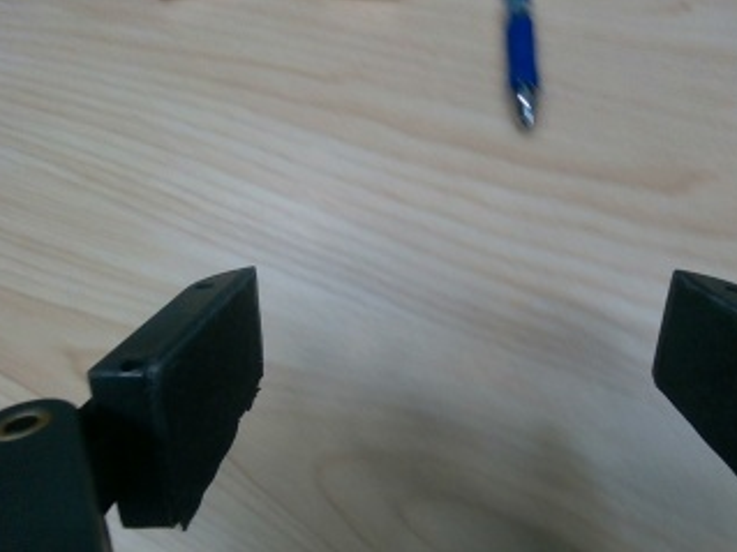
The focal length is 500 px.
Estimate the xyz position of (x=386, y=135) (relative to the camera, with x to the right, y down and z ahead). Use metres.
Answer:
(0.007, -0.050, 0.177)

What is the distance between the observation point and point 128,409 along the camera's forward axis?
0.215 feet

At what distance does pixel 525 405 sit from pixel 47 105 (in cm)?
20.5

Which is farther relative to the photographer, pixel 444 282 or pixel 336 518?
pixel 444 282

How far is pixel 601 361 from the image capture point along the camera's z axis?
12.8 cm

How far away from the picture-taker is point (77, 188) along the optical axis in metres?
0.177

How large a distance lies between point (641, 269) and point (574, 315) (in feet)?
0.086

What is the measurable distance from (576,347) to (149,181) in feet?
0.480

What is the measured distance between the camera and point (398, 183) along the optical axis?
165 millimetres

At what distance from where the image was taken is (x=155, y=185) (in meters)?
0.174

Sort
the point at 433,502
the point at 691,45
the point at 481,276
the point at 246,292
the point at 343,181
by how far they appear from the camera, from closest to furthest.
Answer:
the point at 246,292, the point at 433,502, the point at 481,276, the point at 343,181, the point at 691,45

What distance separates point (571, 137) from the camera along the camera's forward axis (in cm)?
16.9

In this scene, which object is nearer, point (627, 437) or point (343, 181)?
point (627, 437)

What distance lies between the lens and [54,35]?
22.5 centimetres

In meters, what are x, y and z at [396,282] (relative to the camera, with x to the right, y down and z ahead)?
(0.008, 0.002, 0.146)

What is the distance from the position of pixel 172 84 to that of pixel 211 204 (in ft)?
0.219

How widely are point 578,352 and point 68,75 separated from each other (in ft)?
0.716

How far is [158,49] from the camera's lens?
0.702 feet

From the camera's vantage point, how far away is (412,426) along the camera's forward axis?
124mm

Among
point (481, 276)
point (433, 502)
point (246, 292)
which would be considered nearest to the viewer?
point (246, 292)

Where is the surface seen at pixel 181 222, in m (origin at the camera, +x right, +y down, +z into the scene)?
(-0.059, -0.017, 0.165)

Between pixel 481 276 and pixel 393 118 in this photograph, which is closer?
pixel 481 276
